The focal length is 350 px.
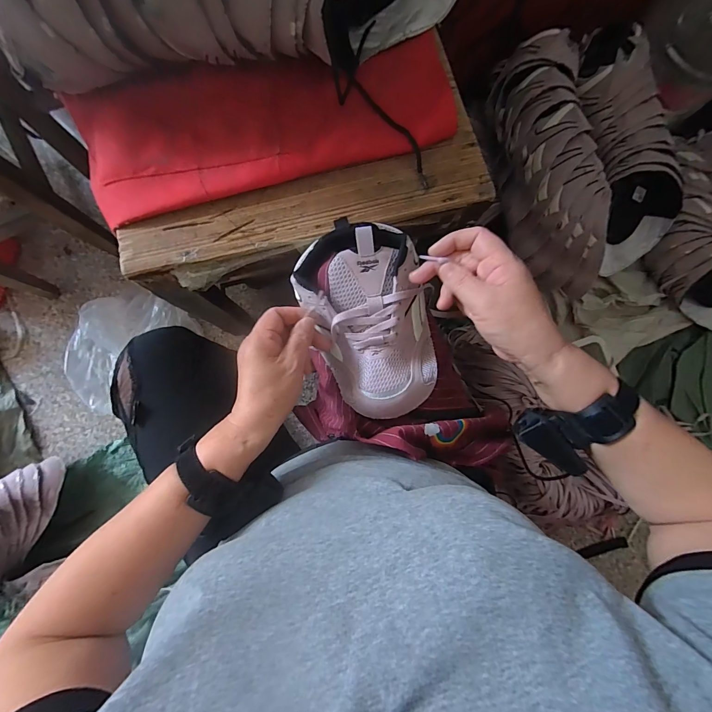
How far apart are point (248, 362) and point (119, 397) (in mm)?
200

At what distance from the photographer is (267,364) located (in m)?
0.315

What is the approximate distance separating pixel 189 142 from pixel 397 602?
46.3 centimetres

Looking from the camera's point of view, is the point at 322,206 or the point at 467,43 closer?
the point at 322,206

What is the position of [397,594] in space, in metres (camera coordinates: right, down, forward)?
(0.023, 0.133, 0.195)

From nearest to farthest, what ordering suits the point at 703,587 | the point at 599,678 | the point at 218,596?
the point at 599,678 < the point at 218,596 < the point at 703,587

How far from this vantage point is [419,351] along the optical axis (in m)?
0.389

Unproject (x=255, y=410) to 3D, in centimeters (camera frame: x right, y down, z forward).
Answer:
(-8.9, 4.9, 30.9)

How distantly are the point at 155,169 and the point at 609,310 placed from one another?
91.8cm

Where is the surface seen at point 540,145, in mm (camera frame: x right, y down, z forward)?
(324, -371, 613)

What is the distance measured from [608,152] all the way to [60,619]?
1.025m

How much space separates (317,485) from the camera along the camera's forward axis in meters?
0.330

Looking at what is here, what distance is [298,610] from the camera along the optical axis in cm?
19.6

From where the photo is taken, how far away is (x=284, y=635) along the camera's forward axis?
18.8cm

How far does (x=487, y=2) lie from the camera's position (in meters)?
0.611

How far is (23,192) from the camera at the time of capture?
539 mm

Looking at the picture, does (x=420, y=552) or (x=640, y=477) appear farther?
(x=640, y=477)

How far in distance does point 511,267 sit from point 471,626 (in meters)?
0.250

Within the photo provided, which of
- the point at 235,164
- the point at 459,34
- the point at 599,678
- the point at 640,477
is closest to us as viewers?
the point at 599,678

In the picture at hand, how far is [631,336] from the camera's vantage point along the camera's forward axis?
2.527 feet

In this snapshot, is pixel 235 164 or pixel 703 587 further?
pixel 235 164

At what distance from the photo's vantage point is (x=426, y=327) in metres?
0.399

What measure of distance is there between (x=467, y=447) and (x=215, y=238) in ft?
1.209
